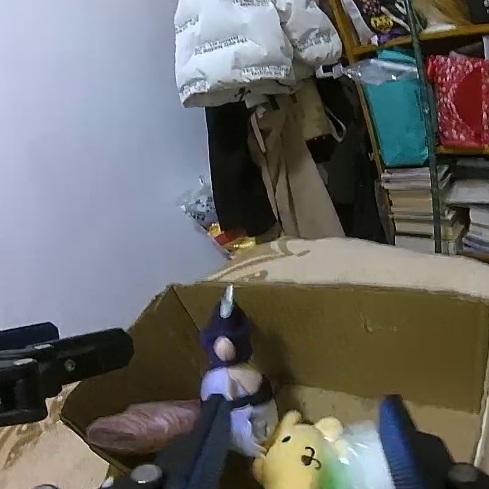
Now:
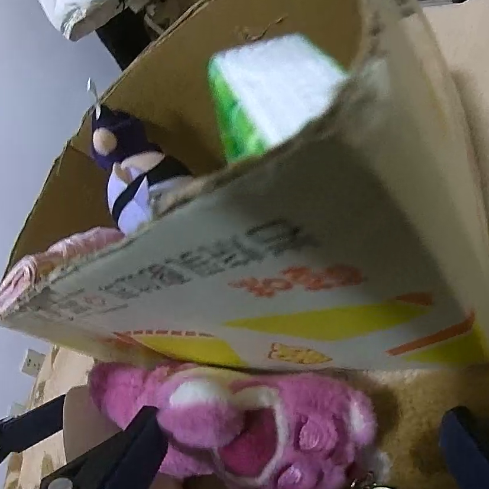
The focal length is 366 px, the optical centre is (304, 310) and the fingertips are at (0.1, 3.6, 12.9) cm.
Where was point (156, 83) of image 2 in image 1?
[274, 304]
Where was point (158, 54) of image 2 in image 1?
[289, 290]
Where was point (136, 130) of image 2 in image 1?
[246, 336]
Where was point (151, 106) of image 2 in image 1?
[261, 315]
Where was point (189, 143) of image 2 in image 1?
[272, 351]
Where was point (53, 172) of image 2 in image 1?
[151, 307]
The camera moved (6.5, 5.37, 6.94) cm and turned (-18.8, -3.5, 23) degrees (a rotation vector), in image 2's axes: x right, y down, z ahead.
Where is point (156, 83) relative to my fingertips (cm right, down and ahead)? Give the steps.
Match in image 1: (274, 304)
Lens distortion: too large to triangulate
Estimated depth ≈ 16.8 cm
Right of the camera ≈ -8.5 cm
Down from the camera ≈ -13.1 cm
From the fingertips = (right, down, depth) − fingertips = (-8.5, -13.1, 16.8) − (0.1, 3.6, 12.9) = (-8.6, -16.7, 3.9) cm
Would closing now pinch that exact spot? no
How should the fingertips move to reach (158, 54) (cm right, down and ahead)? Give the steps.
Match in image 1: (289, 290)
Lens distortion: too large to triangulate
Estimated depth ≈ 14.9 cm
Right of the camera ≈ -7.9 cm
Down from the camera ≈ -13.7 cm
From the fingertips = (right, down, depth) − fingertips = (-7.9, -13.7, 14.9) − (0.1, 3.6, 12.9) = (-8.0, -17.3, 2.0) cm
Would closing now pinch that exact spot? no
